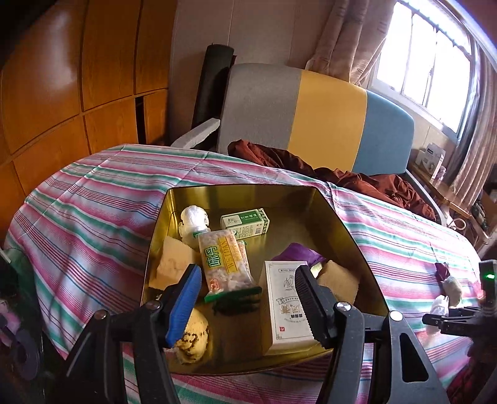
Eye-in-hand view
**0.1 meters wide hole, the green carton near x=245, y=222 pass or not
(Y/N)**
Y

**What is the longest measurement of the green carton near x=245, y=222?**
About 0.074 meters

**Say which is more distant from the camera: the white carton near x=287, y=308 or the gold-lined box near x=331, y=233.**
The gold-lined box

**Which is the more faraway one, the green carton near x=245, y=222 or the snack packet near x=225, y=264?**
The green carton

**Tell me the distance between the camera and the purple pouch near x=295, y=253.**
About 0.253 meters

